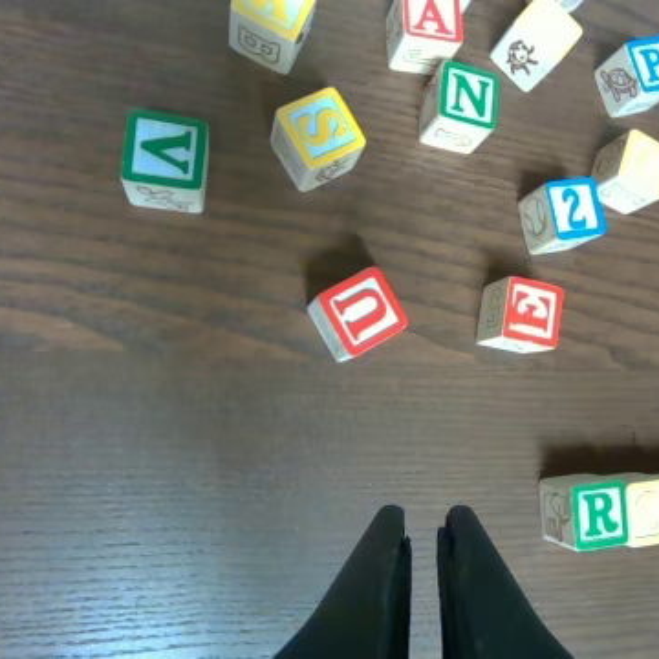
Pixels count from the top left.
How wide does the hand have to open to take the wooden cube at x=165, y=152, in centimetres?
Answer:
3.1cm
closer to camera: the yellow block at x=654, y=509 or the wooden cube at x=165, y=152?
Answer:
the wooden cube
